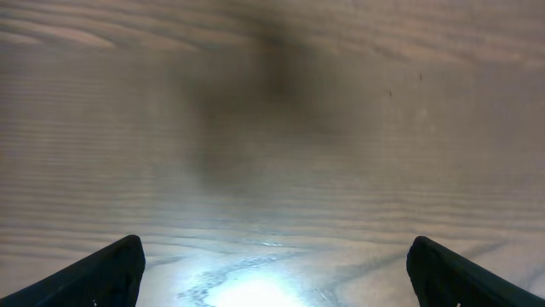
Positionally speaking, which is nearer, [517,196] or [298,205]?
[298,205]

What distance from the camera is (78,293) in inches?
2.69

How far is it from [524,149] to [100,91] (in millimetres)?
408

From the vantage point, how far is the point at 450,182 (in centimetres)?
26.5

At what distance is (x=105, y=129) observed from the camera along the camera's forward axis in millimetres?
232

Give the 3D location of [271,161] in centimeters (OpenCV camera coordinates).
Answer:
(-0.3, 0.6, 24.7)

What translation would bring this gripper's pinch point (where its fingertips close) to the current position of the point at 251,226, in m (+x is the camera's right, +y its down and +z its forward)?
(-0.019, 0.029, 0.145)

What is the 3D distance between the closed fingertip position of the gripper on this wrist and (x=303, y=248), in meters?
0.16

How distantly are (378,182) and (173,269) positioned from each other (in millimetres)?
196

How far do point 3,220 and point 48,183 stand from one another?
0.04 meters

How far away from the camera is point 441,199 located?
10.35 inches

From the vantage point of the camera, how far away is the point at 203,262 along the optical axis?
0.765ft

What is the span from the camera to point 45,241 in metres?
0.22

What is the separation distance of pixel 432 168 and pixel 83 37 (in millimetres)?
338

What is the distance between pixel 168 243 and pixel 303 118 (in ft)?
0.52

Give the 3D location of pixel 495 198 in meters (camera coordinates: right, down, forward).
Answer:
(0.218, 0.043, 0.270)

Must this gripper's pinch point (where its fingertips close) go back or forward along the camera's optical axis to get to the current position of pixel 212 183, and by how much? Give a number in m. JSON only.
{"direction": "forward", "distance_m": 0.144}

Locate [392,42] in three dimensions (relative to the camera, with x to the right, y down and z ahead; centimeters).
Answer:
(11.6, -11.0, 27.0)

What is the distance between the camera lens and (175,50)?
0.24 m

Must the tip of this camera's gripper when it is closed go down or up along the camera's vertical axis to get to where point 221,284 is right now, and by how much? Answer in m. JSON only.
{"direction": "down", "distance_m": 0.076}

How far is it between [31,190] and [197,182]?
13.2 centimetres

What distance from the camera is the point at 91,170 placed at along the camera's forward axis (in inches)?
8.98

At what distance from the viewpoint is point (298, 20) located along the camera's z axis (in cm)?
26.0
